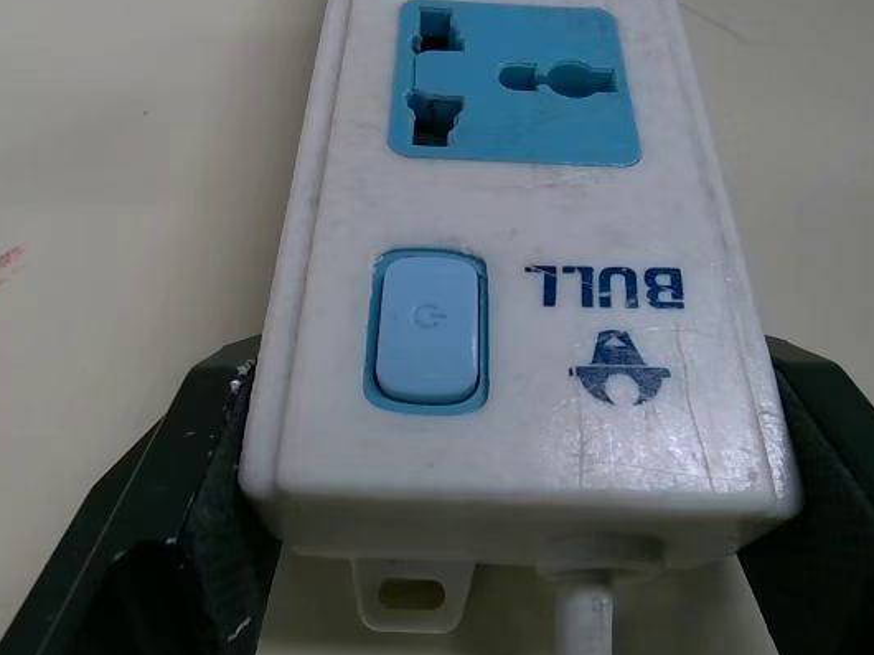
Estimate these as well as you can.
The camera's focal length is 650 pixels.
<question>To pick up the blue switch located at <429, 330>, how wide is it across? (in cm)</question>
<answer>approximately 1.1 cm</answer>
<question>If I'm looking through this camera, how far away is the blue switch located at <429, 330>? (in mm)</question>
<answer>approximately 71 mm</answer>
